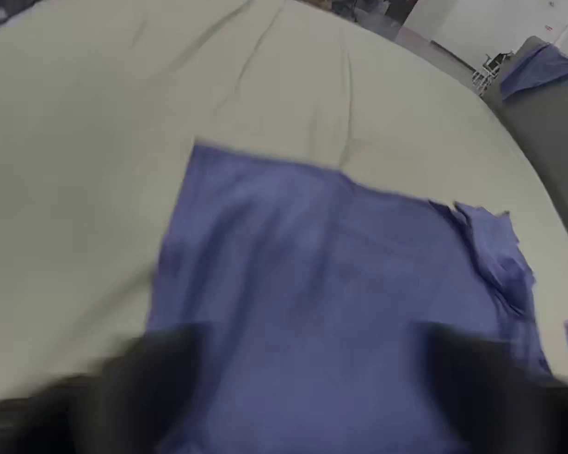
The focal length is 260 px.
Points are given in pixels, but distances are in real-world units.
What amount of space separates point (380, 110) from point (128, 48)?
1.678ft

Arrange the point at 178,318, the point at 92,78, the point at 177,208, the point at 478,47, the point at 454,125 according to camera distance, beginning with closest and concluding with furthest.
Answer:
the point at 178,318
the point at 177,208
the point at 92,78
the point at 454,125
the point at 478,47

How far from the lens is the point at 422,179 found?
39.8 cm

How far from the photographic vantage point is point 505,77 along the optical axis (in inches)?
33.24

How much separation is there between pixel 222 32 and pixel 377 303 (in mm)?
602

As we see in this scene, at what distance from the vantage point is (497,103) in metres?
0.94

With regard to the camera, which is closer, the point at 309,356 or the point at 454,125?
the point at 309,356

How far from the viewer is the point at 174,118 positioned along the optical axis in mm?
301

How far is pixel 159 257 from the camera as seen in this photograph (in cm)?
21.4

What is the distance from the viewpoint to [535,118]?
721 mm

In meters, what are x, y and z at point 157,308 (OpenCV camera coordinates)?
(-0.102, 0.067, 0.192)

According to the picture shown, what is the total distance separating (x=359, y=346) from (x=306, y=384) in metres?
0.06

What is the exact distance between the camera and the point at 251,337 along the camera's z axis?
20.2 cm

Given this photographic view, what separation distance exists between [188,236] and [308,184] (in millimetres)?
148

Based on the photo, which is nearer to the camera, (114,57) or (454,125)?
(114,57)

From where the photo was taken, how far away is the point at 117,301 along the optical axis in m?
0.18

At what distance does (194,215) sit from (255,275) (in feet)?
0.27

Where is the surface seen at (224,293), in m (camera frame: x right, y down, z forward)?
(-0.051, 0.057, 0.215)

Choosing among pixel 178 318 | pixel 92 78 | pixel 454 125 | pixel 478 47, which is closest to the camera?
pixel 178 318

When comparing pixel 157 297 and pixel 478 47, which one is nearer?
pixel 157 297

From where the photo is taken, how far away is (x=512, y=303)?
30.1cm

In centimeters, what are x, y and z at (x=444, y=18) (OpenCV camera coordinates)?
(406.6, -538.1, 445.9)

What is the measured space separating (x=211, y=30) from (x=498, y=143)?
98.9 centimetres
